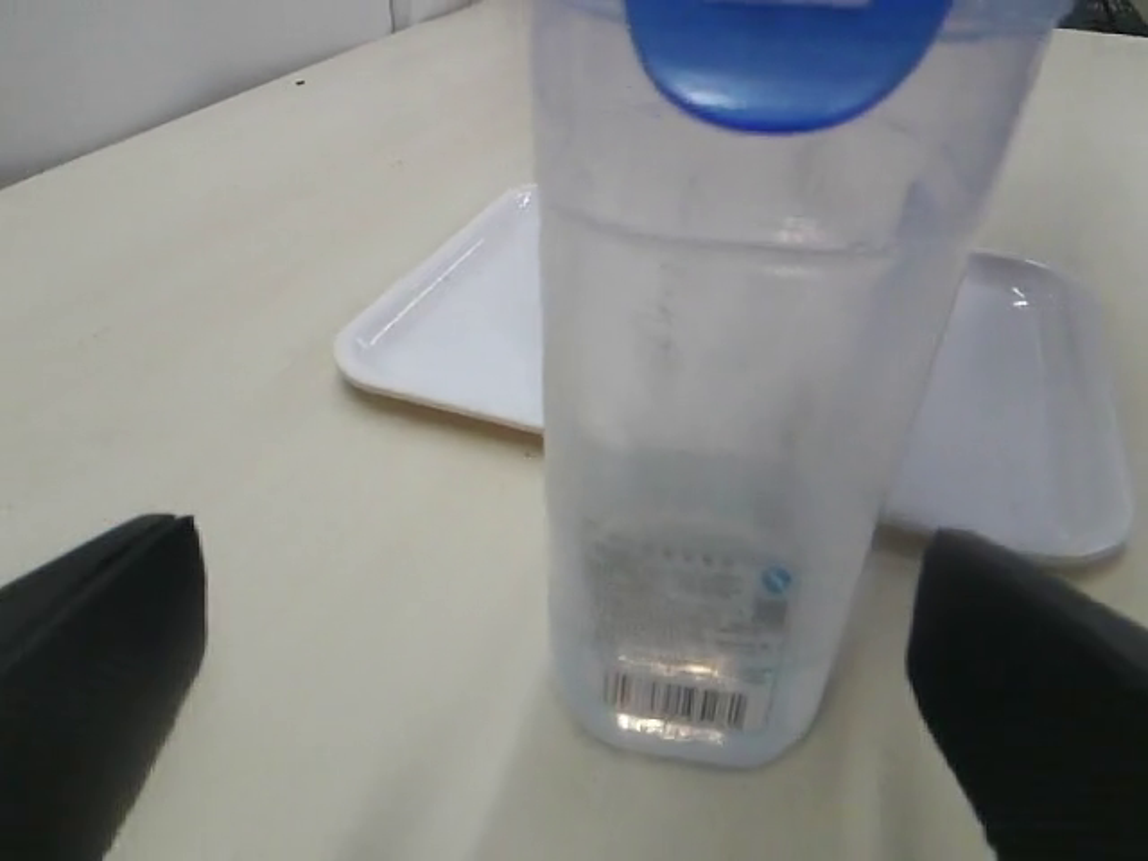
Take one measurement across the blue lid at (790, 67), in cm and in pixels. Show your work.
True size ≈ 2.9 cm
Edge pixels: (644, 67), (915, 67)
Size in the image = 915 − 644 = 271 px
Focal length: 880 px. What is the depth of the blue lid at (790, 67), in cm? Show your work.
Depth = focal length × true size ÷ size in the image = 880 × 2.9 ÷ 271 = 9.4 cm
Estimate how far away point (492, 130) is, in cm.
54.2
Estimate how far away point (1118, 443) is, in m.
0.283
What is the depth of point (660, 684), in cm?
18.3
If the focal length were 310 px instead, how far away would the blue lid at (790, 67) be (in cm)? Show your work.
Depth = focal length × true size ÷ size in the image = 310 × 2.9 ÷ 271 = 3.3 cm
